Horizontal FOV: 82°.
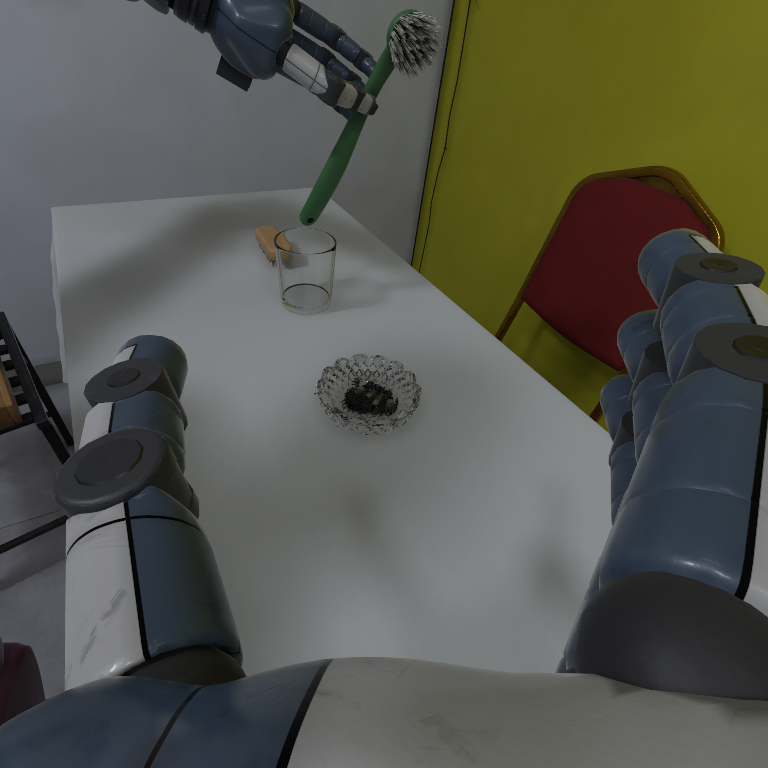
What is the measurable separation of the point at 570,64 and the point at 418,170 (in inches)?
26.55

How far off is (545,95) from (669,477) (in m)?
1.406

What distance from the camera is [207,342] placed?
1.764ft

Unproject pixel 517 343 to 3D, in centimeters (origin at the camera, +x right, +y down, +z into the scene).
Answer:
(44.9, -13.6, 147.6)

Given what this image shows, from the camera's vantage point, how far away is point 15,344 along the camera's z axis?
98.0 centimetres

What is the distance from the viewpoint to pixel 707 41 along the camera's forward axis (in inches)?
32.66

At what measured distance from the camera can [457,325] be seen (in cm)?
62.6

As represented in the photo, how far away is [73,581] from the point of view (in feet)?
0.232

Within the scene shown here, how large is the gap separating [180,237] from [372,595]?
0.661 meters

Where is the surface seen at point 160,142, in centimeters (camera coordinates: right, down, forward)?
(-62.9, -68.0, 123.5)

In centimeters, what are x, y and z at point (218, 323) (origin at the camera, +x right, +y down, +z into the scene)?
(-21.4, -7.8, 56.9)

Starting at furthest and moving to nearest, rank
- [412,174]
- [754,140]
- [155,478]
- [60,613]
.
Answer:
[412,174], [60,613], [754,140], [155,478]

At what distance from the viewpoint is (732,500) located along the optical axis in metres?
0.046

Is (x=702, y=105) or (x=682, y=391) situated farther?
(x=702, y=105)

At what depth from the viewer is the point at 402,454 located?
0.440 meters

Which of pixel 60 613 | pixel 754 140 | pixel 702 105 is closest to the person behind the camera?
pixel 754 140

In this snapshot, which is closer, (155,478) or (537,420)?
(155,478)

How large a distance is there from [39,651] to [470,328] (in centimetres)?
113.0

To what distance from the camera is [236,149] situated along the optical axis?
133.5cm

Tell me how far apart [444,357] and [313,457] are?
229 millimetres

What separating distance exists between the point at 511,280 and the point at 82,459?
1466mm

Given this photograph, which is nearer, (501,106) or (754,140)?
(754,140)

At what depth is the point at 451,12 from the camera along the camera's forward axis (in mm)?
1369
